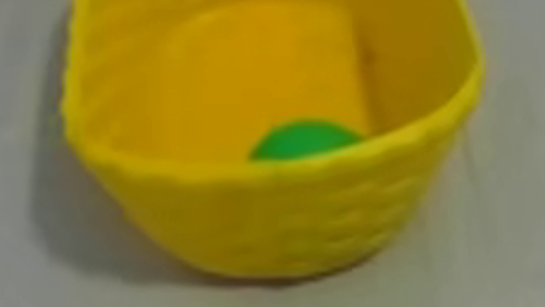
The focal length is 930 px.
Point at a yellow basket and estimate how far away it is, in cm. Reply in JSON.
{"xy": [277, 217], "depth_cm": 41.3}
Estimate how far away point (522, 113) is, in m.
0.549
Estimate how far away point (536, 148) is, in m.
0.532
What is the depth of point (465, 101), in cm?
40.2
